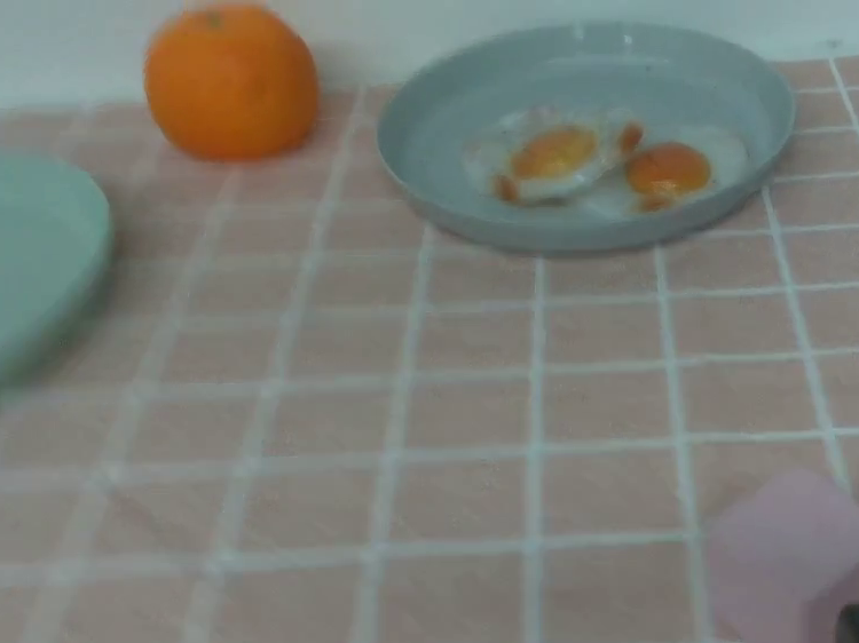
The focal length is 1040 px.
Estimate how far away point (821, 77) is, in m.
0.525
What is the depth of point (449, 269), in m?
0.433
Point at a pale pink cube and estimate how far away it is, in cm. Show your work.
Pixel: (801, 550)
Edges: (739, 634), (850, 496)
Apparent span = sqrt((850 - 739)^2 + (634 - 496)^2) = 177 px
Real span ≈ 4.8 cm
Distance = focal length * real span / apparent span = 1040 * 4.8 / 177 = 28.2 cm
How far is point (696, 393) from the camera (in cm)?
35.9
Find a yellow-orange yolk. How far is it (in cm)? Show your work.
Pixel: (557, 152)
Edges: (510, 162), (597, 145)
Apparent span = sqrt((597 - 510)^2 + (162 - 145)^2) = 89 px
Real span ≈ 4.0 cm
Distance = focal length * real span / apparent span = 1040 * 4.0 / 89 = 46.7 cm
